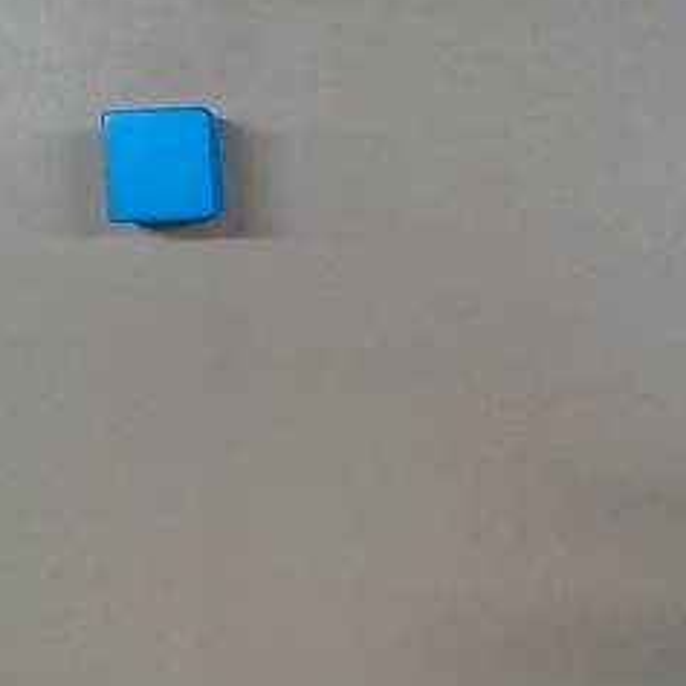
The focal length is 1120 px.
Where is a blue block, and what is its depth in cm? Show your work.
Pixel: (160, 149)
Edge pixels: (105, 166), (221, 166)
Size in the image = 221 - 105 = 116 px
Real size: about 5.2 cm
Depth = focal length * real size / size in the image = 1120 * 5.2 / 116 = 50.2 cm
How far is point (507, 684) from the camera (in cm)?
60.8
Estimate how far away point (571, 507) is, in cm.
58.7
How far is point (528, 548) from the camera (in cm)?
59.2
